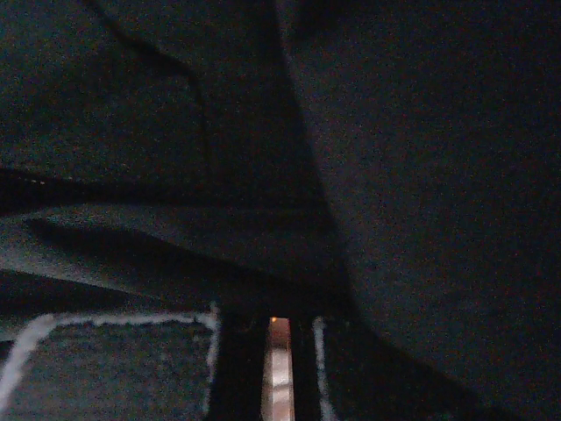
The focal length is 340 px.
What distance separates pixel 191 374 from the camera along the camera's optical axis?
0.031 m

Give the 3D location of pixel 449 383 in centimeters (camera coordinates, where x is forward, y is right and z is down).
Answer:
(3.0, 1.5, 1.5)

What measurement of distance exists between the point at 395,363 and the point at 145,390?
23 millimetres

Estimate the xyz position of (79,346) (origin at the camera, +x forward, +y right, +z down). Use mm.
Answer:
(32, -19, 13)

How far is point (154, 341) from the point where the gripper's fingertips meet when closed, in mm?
118

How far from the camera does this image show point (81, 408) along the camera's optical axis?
29 mm

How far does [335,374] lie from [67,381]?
0.079ft

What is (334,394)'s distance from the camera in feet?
0.100

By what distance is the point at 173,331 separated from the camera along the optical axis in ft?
0.109

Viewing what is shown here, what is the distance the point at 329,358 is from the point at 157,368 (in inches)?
0.63

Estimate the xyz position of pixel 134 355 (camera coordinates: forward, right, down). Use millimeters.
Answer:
(32, -14, 13)

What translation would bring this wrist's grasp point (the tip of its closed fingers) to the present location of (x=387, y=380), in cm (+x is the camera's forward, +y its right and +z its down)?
(-11.9, 1.0, -0.2)

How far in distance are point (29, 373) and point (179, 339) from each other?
0.014 metres

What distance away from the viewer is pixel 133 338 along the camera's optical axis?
33mm

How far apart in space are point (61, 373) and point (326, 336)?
0.081ft

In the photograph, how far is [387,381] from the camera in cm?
3.1

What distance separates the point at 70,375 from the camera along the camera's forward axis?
3.1cm

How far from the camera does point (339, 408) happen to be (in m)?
0.029

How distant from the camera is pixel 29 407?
0.029 meters
